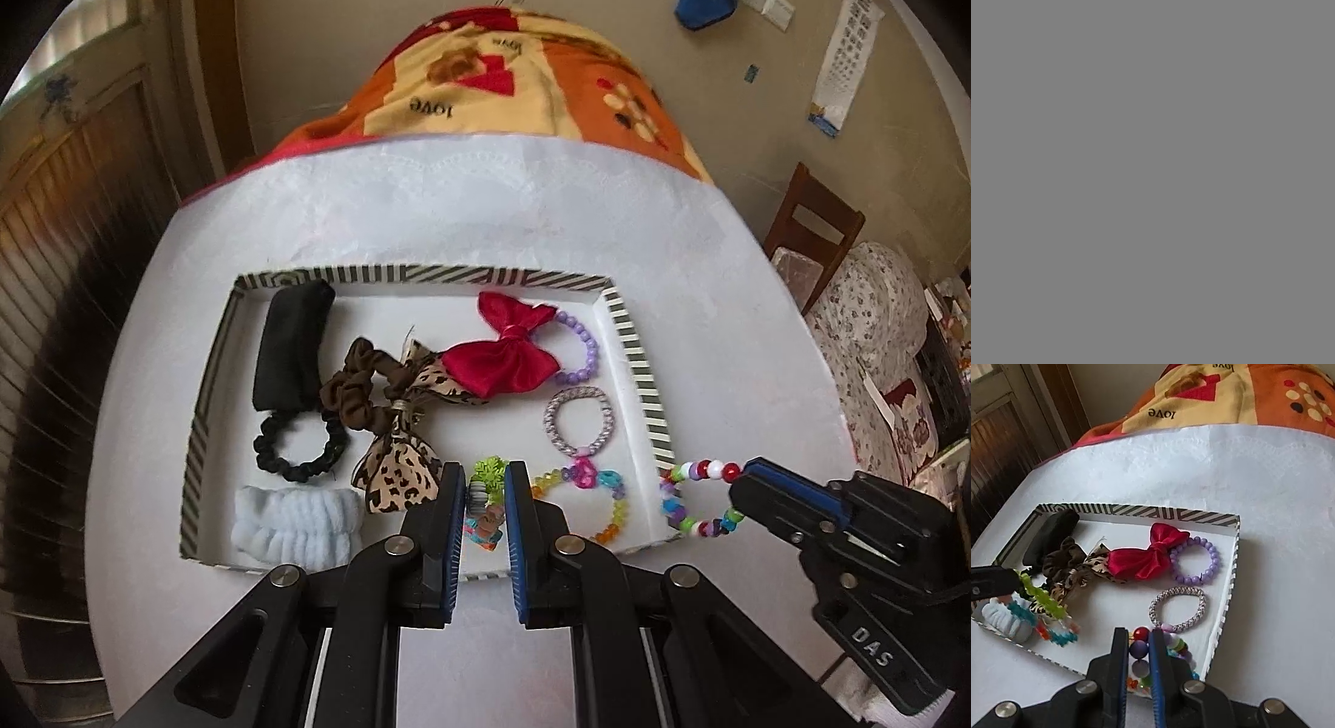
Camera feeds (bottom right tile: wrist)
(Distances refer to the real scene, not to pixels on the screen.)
Please estimate how far the spot at pixel (1309, 507) lies from the spot at pixel (1303, 652). 21.3 centimeters
Depth estimate for the spot at pixel (1235, 510), please. 35.8 centimeters
Which of the spot at pixel (1235, 417) and the spot at pixel (1203, 557) is at the greater distance from the camera? the spot at pixel (1235, 417)
Is the separation between the spot at pixel (1303, 652) and the camera under 10 centimeters? Yes or no? no
